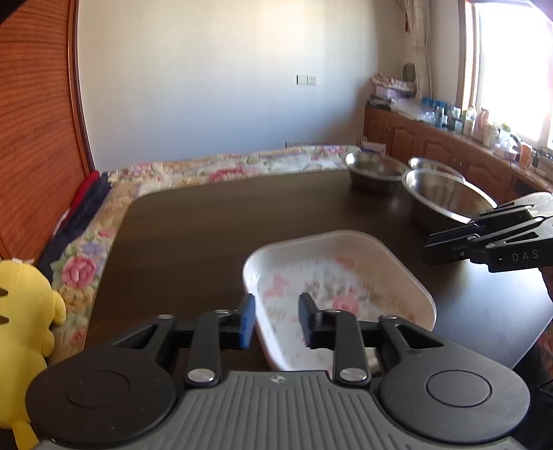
Is it more than 20 centimetres from the camera to the point at (468, 196)? Yes or no? yes
Tell me the distance between the point at (275, 135) and the point at (161, 428). 218.5 centimetres
What is the distance between the camera and the point at (216, 270)? 28.9 centimetres
For this image, is the point at (193, 264) less than 70 centimetres away from the camera? Yes or no? yes
